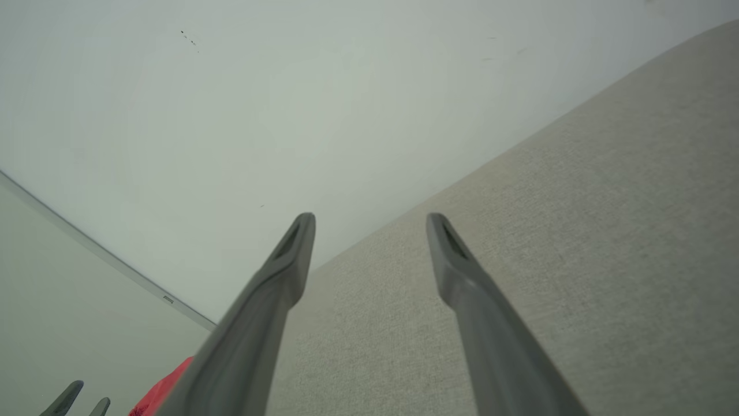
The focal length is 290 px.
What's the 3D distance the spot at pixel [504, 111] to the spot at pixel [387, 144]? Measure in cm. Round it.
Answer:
~24 centimetres
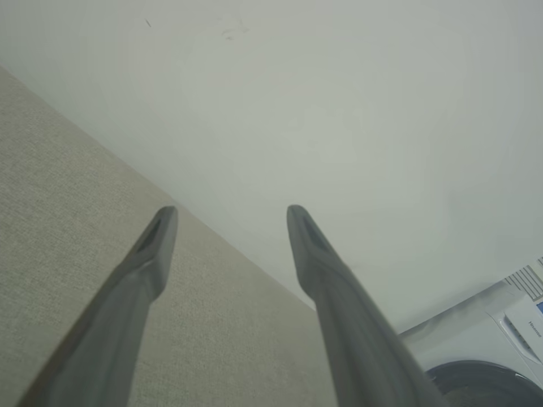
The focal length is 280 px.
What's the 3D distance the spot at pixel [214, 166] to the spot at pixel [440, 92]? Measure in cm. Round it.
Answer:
~55 centimetres
